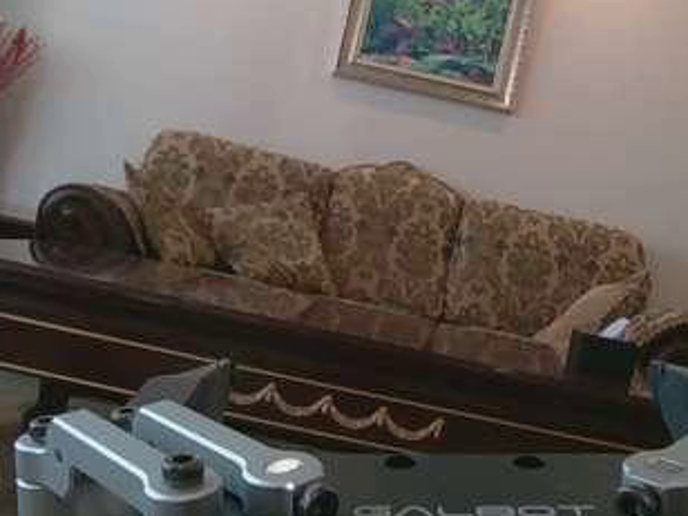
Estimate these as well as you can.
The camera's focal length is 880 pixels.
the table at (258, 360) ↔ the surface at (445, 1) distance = 2.40 meters.
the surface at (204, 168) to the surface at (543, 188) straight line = 1.39 meters.
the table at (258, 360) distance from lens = 1.64 meters.
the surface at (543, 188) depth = 3.60 meters.
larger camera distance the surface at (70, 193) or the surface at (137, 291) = The surface at (70, 193).
